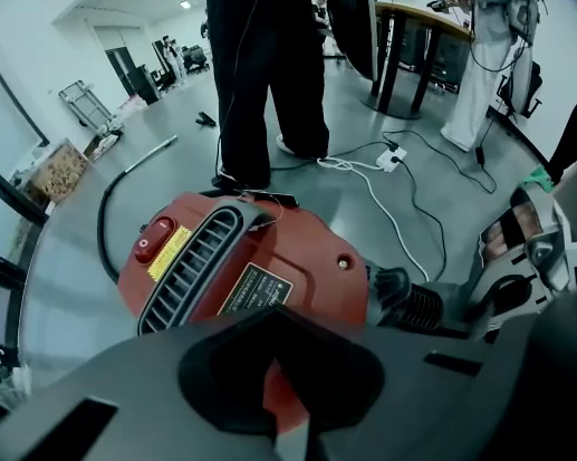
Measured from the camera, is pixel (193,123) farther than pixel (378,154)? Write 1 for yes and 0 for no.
1
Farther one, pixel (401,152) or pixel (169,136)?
pixel (169,136)
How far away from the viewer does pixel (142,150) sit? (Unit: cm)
about 110.6 cm
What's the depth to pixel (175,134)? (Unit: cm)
about 114.9 cm
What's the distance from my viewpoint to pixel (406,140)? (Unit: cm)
about 94.4 cm
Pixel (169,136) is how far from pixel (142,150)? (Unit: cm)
about 28.6 cm
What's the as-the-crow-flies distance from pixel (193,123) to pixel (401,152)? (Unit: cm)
about 162.6 cm
